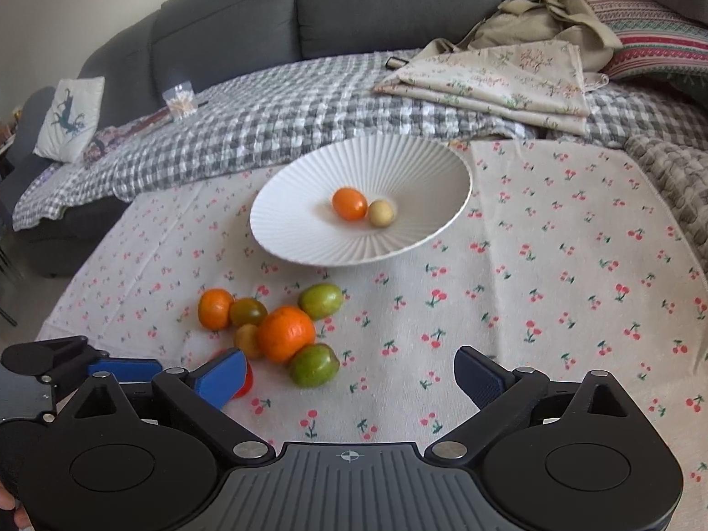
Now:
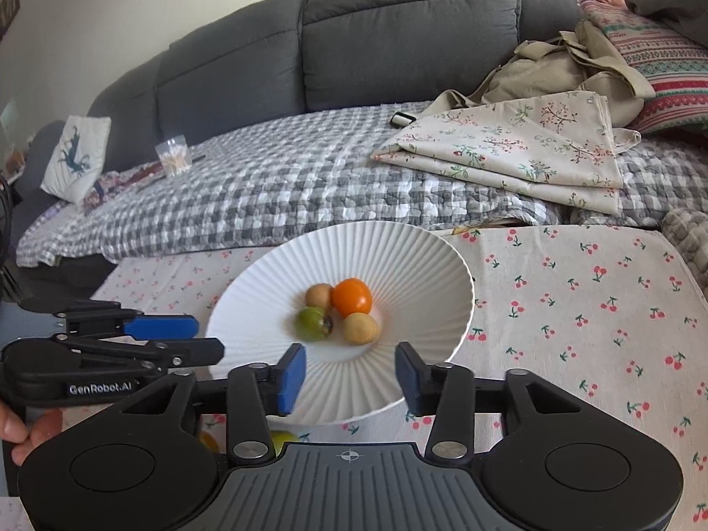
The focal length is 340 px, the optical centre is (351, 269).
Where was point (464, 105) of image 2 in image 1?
[452, 51]
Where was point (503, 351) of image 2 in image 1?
[496, 224]
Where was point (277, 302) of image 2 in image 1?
[305, 200]
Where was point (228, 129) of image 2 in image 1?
[225, 79]
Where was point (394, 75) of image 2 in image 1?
[386, 26]
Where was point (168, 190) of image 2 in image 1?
[181, 129]
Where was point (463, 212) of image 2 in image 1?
[456, 130]
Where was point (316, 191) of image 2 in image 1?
[328, 116]
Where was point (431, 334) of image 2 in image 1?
[438, 211]
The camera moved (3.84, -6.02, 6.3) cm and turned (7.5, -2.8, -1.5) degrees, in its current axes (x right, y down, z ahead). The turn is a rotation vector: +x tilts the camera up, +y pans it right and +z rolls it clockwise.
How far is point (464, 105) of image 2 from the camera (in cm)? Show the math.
Match in image 1: (452, 51)
Lens distortion: too large to triangulate
Depth ≈ 55.8 cm
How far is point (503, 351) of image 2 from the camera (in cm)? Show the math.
Match in image 1: (496, 224)
Lens distortion: too large to triangulate
Depth ≈ 22.6 cm
